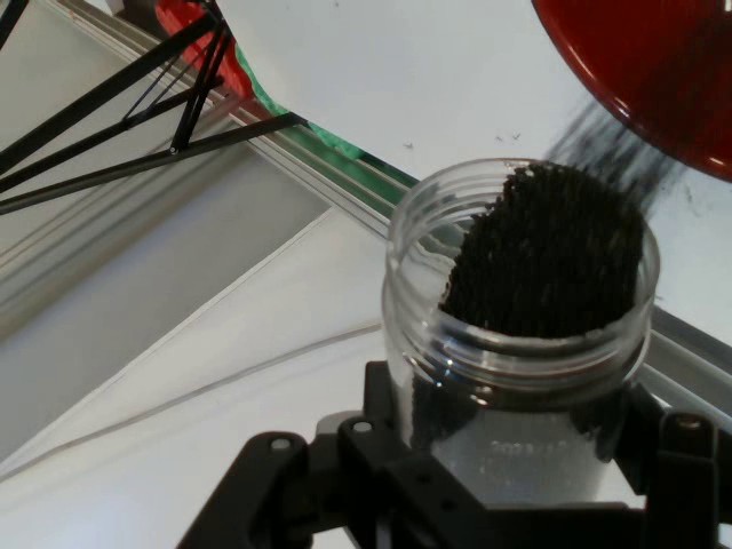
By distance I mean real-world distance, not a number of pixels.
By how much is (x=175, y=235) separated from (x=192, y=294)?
14.4 centimetres

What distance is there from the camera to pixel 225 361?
815 mm

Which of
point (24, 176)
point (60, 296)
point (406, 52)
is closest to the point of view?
point (406, 52)

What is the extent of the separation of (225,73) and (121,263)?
326 mm

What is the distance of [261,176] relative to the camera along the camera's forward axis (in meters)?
1.05

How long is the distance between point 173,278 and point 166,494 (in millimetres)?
331

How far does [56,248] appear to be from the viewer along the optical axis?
3.536 ft

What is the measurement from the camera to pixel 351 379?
0.73 meters

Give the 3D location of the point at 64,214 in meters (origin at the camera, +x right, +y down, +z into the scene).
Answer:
(-0.460, -0.093, 1.065)

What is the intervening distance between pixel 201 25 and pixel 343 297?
0.39 m

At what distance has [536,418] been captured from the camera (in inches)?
5.69

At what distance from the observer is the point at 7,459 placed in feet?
2.70

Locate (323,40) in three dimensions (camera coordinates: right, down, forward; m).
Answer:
(-0.035, -0.192, 0.568)

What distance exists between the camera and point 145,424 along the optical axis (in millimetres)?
791

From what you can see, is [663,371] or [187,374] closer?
[663,371]

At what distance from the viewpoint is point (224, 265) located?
93.7 cm

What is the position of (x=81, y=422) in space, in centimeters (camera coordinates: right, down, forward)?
(-33.6, 17.5, 82.5)

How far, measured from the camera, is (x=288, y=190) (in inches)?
39.42

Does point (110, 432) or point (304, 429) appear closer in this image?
point (304, 429)

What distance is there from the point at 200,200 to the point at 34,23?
1.05 m

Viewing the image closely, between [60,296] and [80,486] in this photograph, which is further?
[60,296]

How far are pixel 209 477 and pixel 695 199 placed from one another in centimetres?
54.9

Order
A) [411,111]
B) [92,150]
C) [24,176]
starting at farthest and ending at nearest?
[92,150]
[24,176]
[411,111]
